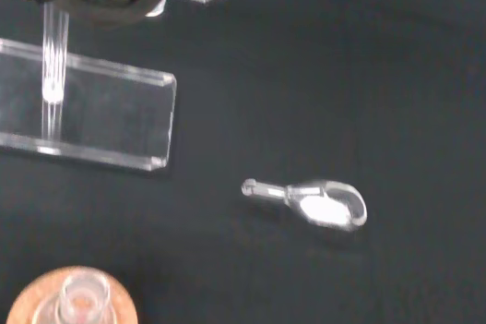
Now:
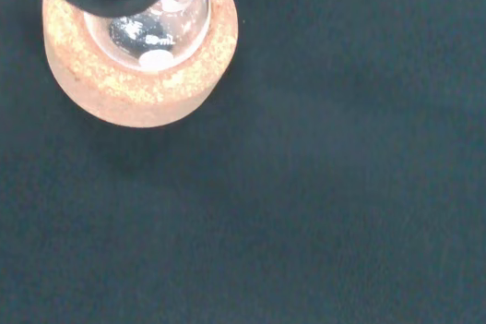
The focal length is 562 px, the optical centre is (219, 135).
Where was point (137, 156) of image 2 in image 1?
out of view
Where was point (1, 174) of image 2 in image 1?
out of view
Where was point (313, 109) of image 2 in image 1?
out of view
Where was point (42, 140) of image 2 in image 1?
out of view
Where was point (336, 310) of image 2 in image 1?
out of view
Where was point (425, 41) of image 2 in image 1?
[284, 316]
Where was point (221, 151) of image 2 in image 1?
out of view
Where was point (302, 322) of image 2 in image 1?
out of view
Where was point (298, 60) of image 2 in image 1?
out of view
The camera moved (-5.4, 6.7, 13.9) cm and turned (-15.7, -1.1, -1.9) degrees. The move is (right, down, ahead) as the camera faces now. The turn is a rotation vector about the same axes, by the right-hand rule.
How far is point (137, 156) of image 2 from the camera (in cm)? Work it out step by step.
Match in image 1: out of view, so can't triangulate
Depth by eye ~ 23.8 cm
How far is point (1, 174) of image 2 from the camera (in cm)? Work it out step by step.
Match in image 1: out of view, so can't triangulate
Depth by eye ~ 22.2 cm
